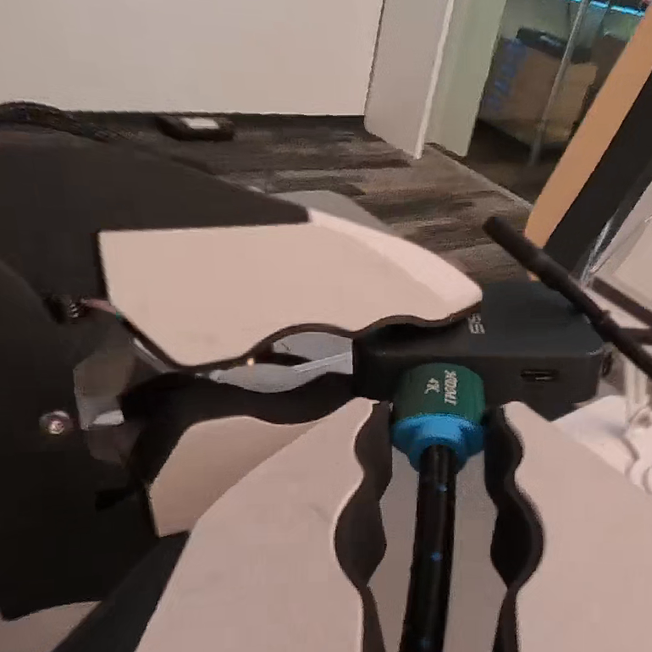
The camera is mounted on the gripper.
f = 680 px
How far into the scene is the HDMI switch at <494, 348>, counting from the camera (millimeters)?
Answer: 158
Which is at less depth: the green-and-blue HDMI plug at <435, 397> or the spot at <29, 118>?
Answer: green-and-blue HDMI plug at <435, 397>
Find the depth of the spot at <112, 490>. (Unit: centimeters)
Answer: 15.3
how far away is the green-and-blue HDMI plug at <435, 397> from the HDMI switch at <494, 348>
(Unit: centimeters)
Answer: 2.7
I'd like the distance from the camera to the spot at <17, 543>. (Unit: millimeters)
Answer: 141
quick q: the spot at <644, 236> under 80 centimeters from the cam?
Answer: yep
